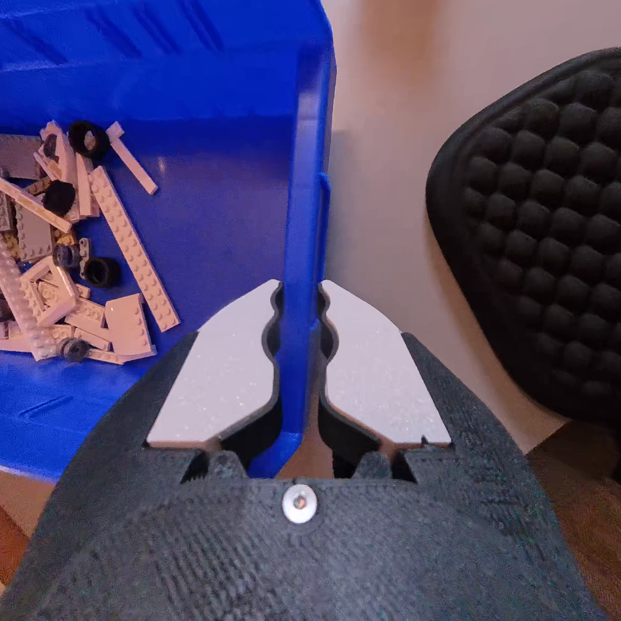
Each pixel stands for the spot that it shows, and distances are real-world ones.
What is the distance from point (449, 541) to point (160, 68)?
221 millimetres

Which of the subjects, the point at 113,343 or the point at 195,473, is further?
the point at 113,343

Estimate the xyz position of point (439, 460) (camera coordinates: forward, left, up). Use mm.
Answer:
(62, -27, -31)

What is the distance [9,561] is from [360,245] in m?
0.40

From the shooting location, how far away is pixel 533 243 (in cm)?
15.5

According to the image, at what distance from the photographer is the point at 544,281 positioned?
156mm

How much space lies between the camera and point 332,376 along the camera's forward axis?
8.0 centimetres

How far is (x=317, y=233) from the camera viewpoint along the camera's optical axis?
14.2cm

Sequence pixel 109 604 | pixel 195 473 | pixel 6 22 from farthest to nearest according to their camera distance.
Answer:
pixel 6 22
pixel 195 473
pixel 109 604

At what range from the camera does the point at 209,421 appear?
67 millimetres

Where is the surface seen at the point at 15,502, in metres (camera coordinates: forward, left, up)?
(0.265, 0.274, -0.178)

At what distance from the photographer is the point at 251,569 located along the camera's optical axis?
0.04 meters

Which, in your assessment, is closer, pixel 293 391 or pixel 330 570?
pixel 330 570

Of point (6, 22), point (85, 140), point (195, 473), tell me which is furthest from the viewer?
point (85, 140)

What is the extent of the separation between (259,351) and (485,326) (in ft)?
0.49

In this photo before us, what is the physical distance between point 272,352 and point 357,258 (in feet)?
0.35

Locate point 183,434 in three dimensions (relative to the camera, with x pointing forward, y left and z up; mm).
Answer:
(64, 28, -27)

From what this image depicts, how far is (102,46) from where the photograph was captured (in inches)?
5.48

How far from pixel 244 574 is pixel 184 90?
0.22 metres

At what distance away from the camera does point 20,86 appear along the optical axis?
0.565 feet

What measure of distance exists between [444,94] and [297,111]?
0.10 m

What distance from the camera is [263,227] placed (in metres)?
0.20

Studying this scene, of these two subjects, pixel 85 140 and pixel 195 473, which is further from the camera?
pixel 85 140
